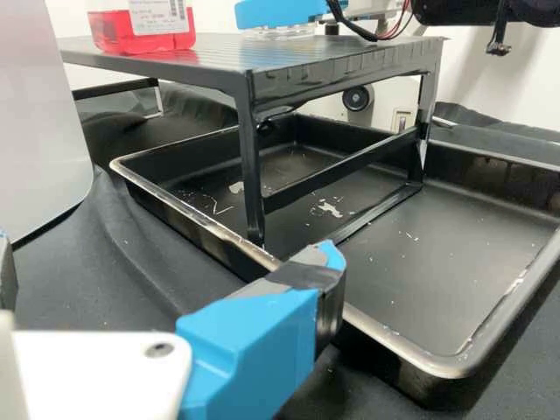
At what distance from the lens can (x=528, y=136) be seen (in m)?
0.585

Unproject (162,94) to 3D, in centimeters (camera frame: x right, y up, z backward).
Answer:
(-24.4, 24.6, -82.7)

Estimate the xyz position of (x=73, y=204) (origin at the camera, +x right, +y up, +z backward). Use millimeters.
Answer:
(-212, 7, -408)

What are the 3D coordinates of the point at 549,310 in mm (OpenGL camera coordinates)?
(183, -67, -268)

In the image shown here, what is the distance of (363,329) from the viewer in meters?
0.196

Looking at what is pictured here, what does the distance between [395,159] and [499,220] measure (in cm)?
14.1

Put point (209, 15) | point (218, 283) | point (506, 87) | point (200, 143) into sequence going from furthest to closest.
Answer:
1. point (209, 15)
2. point (506, 87)
3. point (200, 143)
4. point (218, 283)

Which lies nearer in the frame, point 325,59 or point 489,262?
point 325,59

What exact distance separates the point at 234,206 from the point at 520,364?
0.925 ft

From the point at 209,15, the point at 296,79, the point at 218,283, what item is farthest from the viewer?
the point at 209,15

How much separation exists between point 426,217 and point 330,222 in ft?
0.305

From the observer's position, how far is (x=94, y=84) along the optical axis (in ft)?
2.373

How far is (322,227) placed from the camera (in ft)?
1.212

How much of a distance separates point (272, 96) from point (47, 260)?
0.246 meters

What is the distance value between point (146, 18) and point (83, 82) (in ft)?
1.506

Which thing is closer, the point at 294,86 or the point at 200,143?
the point at 294,86

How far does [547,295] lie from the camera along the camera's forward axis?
0.280 m

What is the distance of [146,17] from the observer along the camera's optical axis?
0.324 meters

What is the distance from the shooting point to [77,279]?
31.2cm

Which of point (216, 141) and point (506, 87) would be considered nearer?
point (216, 141)

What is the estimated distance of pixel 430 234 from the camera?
0.353 meters

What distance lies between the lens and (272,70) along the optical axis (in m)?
0.226

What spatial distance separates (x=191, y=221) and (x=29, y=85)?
191mm
